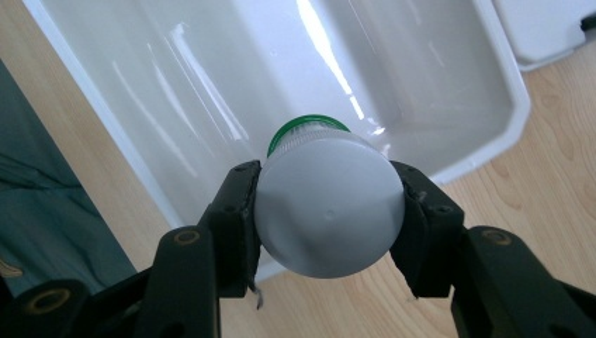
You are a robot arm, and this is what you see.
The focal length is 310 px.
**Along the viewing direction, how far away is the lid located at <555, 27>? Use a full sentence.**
The lid located at <555, 27> sits 24.1 centimetres from the camera.

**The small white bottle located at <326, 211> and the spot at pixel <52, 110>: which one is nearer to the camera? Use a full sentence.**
Of the small white bottle located at <326, 211> and the spot at pixel <52, 110>, the shallower in depth is the small white bottle located at <326, 211>.

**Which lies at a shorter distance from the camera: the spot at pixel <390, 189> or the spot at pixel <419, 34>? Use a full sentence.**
In this photo, of the spot at pixel <390, 189> and the spot at pixel <419, 34>, the one closer to the camera is the spot at pixel <390, 189>.

